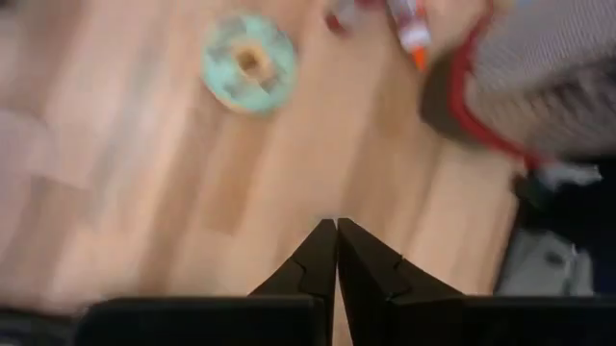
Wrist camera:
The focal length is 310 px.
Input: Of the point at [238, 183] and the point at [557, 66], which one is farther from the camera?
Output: the point at [238, 183]
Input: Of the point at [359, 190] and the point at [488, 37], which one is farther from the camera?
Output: the point at [359, 190]
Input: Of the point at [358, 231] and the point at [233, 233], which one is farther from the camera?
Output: the point at [233, 233]
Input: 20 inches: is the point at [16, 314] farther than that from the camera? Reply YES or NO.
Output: NO
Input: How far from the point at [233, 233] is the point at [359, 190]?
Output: ~5.3 inches
